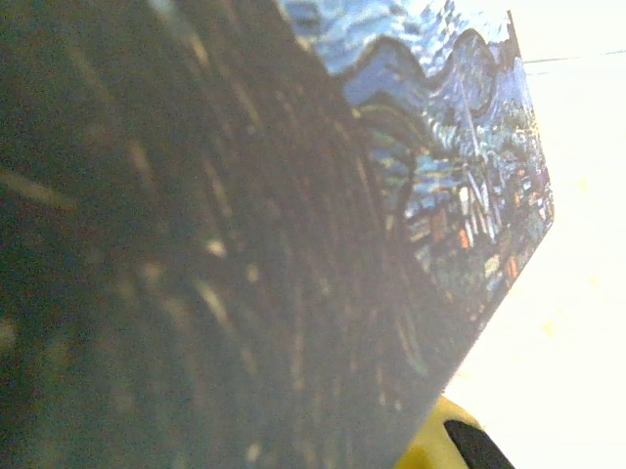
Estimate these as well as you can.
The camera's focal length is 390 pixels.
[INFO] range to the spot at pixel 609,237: 21.9 inches
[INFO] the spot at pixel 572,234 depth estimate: 22.3 inches
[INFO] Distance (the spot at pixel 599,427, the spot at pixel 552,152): 15.6 inches
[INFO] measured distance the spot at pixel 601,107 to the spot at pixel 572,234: 8.1 inches
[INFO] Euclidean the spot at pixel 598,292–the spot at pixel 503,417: 8.9 inches
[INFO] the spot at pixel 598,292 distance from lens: 21.5 inches
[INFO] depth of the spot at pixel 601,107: 23.1 inches
